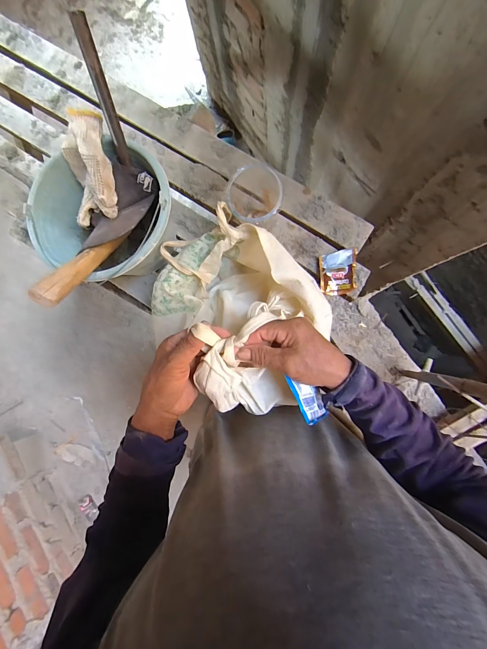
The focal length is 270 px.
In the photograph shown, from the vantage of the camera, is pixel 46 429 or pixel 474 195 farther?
pixel 46 429

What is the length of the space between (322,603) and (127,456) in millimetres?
251

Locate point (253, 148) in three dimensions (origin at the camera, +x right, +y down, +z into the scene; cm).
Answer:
(5.0, -89.4, 136.9)

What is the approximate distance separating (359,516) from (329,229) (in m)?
0.492

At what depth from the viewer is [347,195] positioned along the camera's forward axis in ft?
2.831

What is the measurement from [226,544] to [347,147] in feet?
2.824

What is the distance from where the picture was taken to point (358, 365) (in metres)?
0.321

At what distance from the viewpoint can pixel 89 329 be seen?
1520 mm

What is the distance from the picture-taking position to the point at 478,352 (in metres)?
1.760

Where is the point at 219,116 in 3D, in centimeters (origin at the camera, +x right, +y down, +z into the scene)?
(-12.9, -111.4, 143.9)

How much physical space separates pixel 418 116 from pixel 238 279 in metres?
0.446

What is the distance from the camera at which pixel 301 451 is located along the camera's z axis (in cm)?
31.7

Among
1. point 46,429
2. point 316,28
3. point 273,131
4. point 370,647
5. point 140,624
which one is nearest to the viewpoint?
point 370,647

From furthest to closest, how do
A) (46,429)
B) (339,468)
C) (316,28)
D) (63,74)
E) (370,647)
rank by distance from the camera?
(46,429), (63,74), (316,28), (339,468), (370,647)

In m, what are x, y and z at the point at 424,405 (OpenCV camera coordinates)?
(0.833, 0.368, 1.288)

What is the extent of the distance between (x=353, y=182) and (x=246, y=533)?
86.7 cm

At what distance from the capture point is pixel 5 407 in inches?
58.72

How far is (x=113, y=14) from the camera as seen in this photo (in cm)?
159.0

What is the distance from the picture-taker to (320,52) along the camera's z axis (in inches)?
24.01

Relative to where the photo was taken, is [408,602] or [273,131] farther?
[273,131]

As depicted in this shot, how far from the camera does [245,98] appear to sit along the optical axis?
1137 millimetres

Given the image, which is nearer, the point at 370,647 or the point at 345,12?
the point at 370,647

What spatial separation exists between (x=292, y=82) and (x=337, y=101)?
0.635 feet
